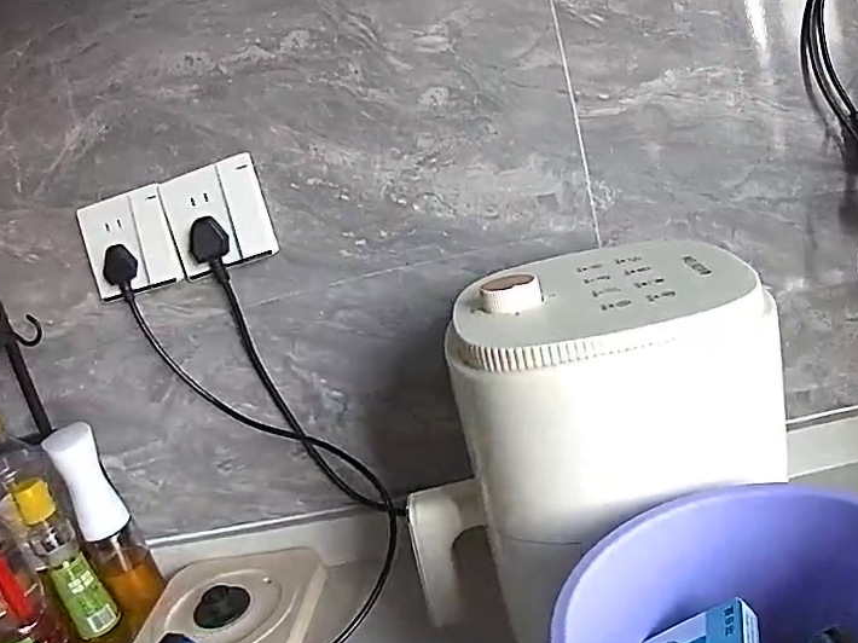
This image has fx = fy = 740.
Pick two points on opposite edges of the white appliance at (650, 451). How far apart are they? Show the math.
True size: about 18.9 cm
Opposite edges: (474, 469), (785, 438)
Size in pixels = sqrt((785 - 474)^2 + (469 - 438)^2) = 313 px
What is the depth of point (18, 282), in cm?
58.8
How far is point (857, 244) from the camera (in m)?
0.594
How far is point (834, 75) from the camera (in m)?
0.521
